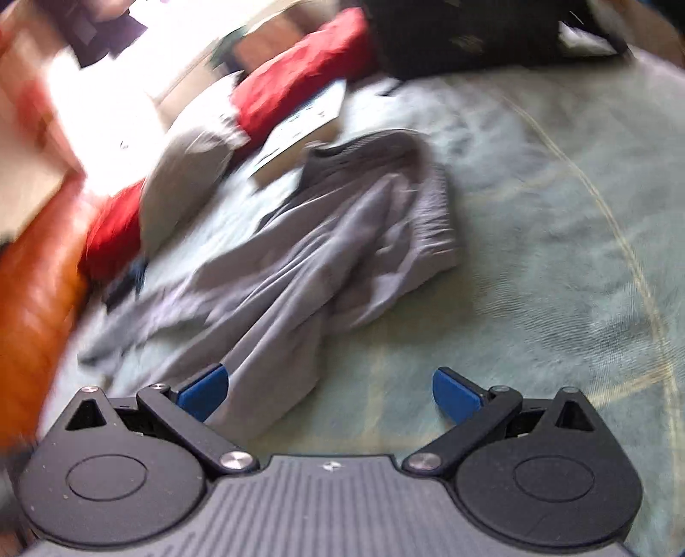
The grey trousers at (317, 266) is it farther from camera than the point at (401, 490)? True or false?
True
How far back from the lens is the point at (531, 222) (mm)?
The distance from the camera to the point at (531, 222) is 168 millimeters.
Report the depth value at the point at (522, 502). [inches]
The point at (522, 502) appears at a camera distance of 1.5 inches.
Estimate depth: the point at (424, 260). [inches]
From where the picture was taken, the point at (424, 260) is about 6.9 inches away.
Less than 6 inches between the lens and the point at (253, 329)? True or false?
False
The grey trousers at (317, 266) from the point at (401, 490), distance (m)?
In the real scene, the grey trousers at (317, 266) and the point at (401, 490) are separated by 0.170 meters, point to point.
